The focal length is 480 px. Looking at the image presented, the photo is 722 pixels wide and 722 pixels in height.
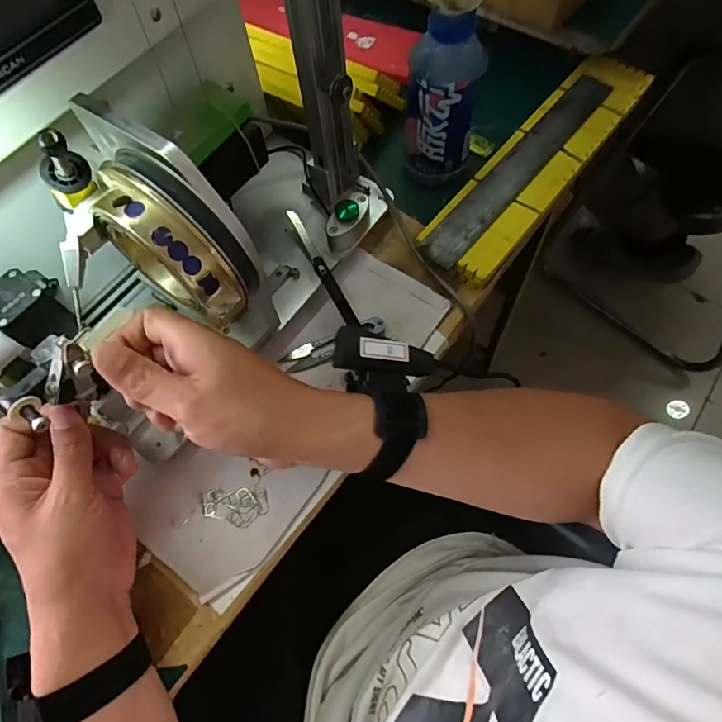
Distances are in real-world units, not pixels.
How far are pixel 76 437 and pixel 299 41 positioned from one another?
0.33 m

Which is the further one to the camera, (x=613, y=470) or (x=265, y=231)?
(x=265, y=231)

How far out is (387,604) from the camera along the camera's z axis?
45.6 centimetres

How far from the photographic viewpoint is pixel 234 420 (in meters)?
0.27

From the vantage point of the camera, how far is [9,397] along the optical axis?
299mm

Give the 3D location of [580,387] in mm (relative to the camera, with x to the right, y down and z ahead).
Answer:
(567, 67, 1232)

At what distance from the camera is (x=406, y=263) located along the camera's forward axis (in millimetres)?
481

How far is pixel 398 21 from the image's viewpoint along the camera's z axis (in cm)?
61.5

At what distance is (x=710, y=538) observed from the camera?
0.25m

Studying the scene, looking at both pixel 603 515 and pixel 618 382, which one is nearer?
pixel 603 515

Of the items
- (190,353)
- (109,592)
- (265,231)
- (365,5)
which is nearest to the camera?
(190,353)

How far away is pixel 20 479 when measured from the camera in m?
0.31

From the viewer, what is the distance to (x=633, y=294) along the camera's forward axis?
3.745 ft

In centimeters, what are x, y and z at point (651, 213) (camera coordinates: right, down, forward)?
(58.6, -29.7, 96.2)

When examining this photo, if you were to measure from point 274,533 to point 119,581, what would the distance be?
4.36 inches

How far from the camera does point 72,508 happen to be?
303 mm

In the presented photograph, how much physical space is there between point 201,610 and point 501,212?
17.18 inches

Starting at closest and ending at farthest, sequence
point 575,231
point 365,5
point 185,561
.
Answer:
point 185,561 → point 365,5 → point 575,231

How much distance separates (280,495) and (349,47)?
55.1 cm

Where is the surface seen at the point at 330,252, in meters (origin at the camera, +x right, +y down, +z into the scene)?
(-0.030, -0.106, 0.467)

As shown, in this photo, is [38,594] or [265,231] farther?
[265,231]

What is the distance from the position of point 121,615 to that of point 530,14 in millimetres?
642

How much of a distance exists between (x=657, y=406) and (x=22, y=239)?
131.0 cm
